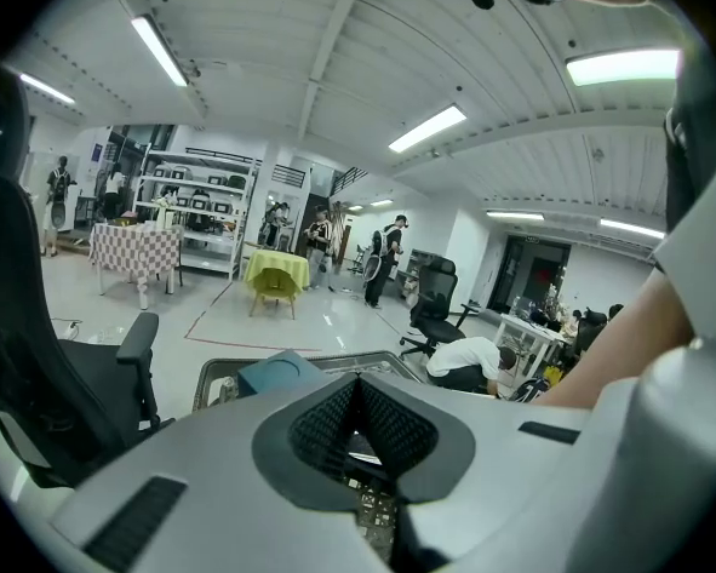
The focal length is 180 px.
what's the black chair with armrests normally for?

Sitting at a desk

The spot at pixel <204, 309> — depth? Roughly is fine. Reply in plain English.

Its depth is about 1.7 m.

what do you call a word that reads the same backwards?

A palindrome

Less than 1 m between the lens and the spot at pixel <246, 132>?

No

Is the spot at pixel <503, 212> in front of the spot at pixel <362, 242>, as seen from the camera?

Yes

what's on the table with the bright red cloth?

No red cloth, that one's yellow-green

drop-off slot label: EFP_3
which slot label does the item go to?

It goes to the slot labelled EFP_3.

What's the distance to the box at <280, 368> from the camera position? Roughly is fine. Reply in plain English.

0.4 m, roughly.

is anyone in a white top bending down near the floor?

Yes, on the right side

